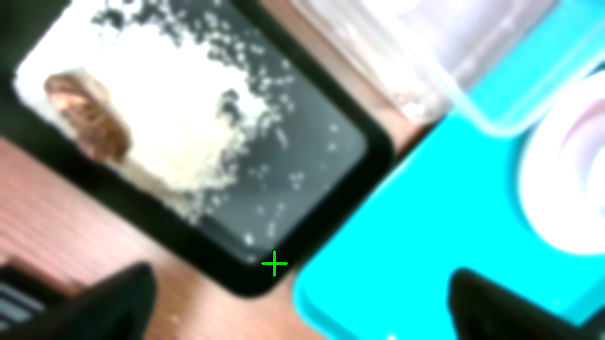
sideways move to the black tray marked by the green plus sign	1.1 in to the left
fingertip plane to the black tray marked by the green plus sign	6.0 in
